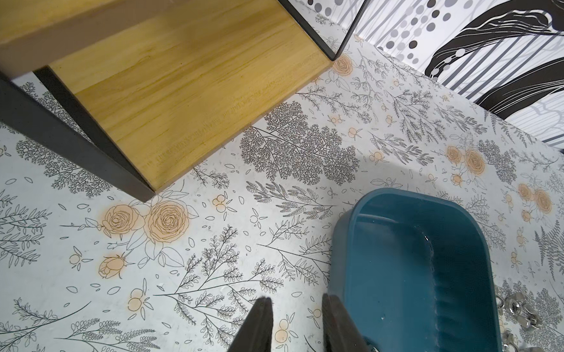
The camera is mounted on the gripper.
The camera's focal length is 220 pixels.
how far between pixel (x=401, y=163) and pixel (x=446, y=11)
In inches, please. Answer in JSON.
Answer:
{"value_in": 8.4}
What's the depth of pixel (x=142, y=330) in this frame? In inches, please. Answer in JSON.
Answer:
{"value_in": 7.7}
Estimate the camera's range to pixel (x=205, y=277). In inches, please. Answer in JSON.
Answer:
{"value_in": 8.4}
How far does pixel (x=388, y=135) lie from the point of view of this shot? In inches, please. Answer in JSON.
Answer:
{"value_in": 12.1}
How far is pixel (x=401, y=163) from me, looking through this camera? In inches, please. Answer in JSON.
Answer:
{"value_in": 11.8}
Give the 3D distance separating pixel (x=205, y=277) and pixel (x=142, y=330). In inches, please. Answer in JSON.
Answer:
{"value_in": 2.4}
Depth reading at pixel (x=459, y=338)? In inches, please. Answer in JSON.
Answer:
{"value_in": 8.6}
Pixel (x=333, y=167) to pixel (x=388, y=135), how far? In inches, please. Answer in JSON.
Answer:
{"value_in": 4.0}
